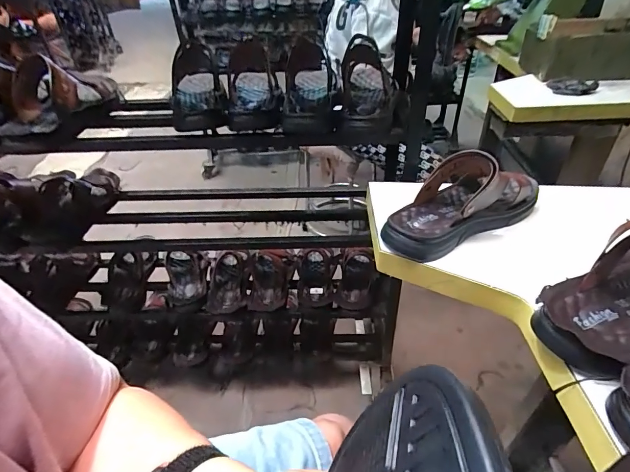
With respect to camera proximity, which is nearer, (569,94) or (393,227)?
(393,227)

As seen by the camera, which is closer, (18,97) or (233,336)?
(18,97)

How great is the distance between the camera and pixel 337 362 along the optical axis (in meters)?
1.06

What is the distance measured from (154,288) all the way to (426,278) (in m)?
0.79

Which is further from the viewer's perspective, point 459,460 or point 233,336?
point 233,336

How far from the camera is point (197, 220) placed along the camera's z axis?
872 mm

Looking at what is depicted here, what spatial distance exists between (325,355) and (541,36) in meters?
1.11

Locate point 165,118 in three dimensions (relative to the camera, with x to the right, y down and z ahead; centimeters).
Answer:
(-28.2, -22.1, 72.8)

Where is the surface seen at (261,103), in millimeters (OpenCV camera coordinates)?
(-99, -244, 706)

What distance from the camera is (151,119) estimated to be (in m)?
0.73

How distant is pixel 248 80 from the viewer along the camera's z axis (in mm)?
849

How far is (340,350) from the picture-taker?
112.1 centimetres

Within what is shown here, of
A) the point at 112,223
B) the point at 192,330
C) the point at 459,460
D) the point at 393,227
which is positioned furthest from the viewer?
the point at 192,330

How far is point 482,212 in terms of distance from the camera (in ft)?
1.68

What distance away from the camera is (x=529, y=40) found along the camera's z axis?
1097mm

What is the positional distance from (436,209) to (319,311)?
0.44m

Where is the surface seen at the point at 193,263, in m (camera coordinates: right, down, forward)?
(-0.324, 0.076, 1.004)

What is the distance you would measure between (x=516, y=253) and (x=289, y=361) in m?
0.76

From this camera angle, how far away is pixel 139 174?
2.12 m

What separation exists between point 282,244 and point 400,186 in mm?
271

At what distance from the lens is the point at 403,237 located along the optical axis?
0.47m

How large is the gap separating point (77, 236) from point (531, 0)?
5.659ft

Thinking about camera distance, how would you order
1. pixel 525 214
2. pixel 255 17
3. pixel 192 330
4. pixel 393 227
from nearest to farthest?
pixel 393 227 < pixel 525 214 < pixel 192 330 < pixel 255 17
